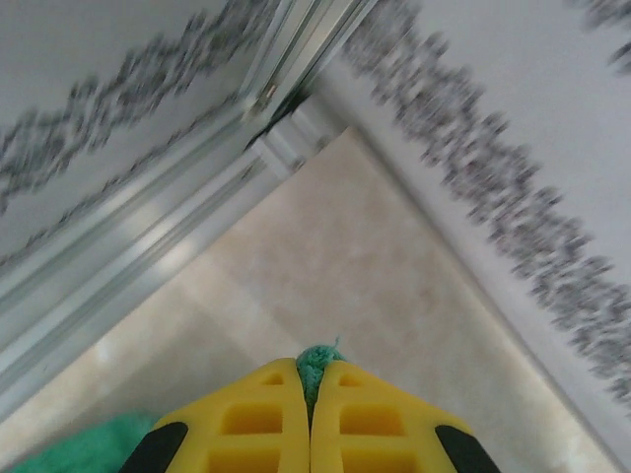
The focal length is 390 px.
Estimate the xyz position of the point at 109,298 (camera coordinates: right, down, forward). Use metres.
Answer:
(-0.126, 0.037, 0.243)

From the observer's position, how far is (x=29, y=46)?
113 mm

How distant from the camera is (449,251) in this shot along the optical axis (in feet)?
1.095

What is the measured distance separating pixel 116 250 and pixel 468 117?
0.793 feet

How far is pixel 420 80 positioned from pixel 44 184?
22.6 centimetres

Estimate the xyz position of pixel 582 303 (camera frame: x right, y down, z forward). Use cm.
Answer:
(20.5, 4.7, 28.7)

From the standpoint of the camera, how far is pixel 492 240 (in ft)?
1.000

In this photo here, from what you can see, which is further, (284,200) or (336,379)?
(284,200)

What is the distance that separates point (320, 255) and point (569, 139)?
169mm

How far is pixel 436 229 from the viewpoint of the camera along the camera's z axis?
0.332 m

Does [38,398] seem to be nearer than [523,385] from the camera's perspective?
Yes

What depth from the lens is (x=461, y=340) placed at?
0.326 m

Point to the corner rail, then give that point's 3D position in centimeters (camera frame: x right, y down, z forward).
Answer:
(197, 197), at (-8.0, -3.0, 27.7)

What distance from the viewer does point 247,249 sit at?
0.268 metres

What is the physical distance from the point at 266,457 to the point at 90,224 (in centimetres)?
24.9

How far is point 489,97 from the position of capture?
225mm

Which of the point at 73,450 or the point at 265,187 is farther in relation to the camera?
the point at 265,187

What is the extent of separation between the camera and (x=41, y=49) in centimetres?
11.8
